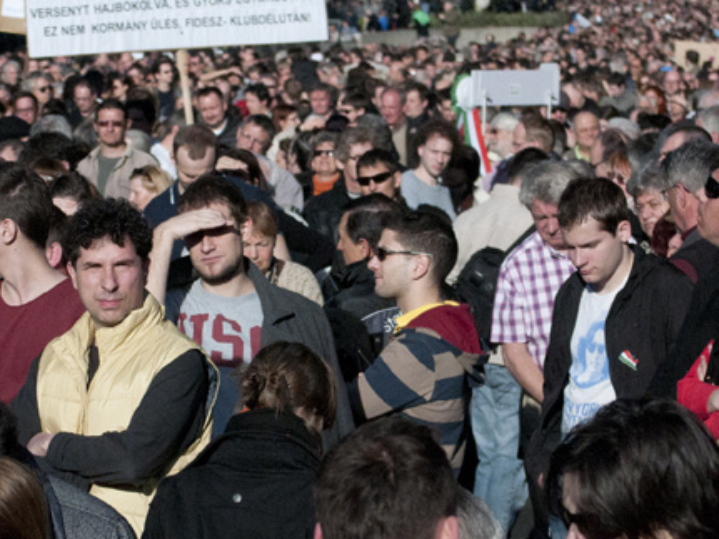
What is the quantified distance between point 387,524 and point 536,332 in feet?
15.8

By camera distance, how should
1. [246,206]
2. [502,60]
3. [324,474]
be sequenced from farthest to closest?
[502,60] → [246,206] → [324,474]

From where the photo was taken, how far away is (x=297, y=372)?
18.4ft

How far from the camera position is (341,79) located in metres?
26.3

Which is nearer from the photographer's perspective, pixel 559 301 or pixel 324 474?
pixel 324 474

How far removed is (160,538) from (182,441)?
0.42 meters

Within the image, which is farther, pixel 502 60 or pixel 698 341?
pixel 502 60

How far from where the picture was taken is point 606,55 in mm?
31897

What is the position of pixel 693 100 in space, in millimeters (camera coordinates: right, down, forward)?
(2764, -1396, 18096)

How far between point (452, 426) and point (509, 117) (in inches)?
220

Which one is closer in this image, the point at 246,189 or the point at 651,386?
the point at 651,386

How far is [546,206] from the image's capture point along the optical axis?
8.58m

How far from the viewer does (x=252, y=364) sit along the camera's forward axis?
5.70m

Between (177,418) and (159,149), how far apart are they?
27.0 feet

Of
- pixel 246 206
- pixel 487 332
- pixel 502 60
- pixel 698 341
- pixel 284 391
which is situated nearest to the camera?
pixel 284 391

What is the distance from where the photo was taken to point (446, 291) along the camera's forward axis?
824 cm

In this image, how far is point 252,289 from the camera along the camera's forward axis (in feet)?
24.0

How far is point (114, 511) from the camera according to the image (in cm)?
524

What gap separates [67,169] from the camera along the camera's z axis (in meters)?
10.7

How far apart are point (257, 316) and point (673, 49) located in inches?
1126

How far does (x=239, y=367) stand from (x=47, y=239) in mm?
758

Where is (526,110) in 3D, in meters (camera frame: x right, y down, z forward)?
(0.99, -0.94, 13.04)

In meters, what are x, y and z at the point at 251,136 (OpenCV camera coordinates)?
(-0.65, -0.80, 13.24)
